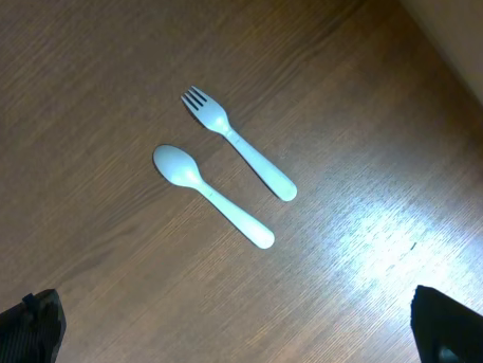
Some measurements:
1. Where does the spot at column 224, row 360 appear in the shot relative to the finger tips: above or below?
below
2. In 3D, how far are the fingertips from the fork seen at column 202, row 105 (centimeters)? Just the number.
28.4
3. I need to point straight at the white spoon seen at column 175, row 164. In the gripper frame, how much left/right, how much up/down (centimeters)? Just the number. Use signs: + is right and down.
[-5.6, 5.8]
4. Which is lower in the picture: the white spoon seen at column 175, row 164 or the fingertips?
the fingertips
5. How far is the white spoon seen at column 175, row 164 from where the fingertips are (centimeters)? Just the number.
26.9
